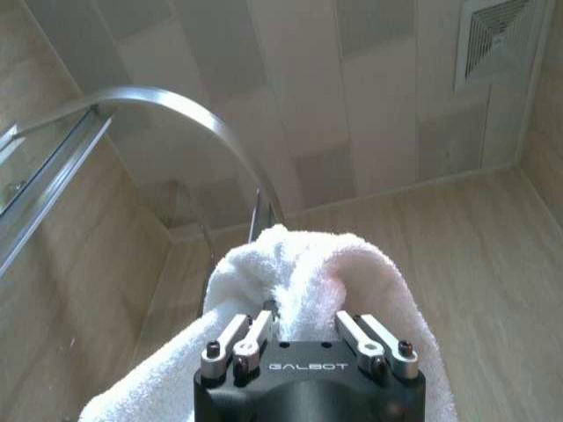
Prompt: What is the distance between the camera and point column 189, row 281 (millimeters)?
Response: 1723 mm

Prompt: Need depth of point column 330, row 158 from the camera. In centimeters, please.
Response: 158.5 cm

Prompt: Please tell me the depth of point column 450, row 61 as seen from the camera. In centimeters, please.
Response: 127.3 cm

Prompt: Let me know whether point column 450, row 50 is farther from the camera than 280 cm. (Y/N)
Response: N

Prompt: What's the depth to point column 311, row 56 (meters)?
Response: 1.315 m

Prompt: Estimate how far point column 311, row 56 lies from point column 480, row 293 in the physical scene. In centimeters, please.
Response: 107.3 cm

